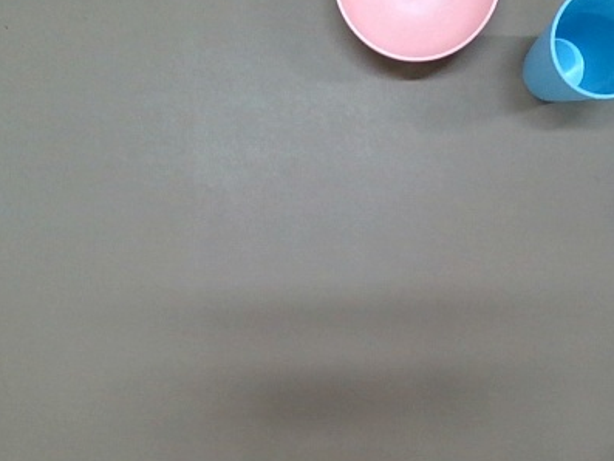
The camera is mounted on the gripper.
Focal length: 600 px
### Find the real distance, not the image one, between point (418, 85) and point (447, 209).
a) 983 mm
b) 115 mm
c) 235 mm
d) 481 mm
b

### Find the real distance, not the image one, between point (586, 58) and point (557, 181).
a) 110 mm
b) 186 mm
a

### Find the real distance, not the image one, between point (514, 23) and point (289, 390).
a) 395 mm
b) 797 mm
a

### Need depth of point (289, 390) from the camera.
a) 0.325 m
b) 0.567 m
b

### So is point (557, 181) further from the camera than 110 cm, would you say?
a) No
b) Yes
a

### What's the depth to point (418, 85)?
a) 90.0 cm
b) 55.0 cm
b

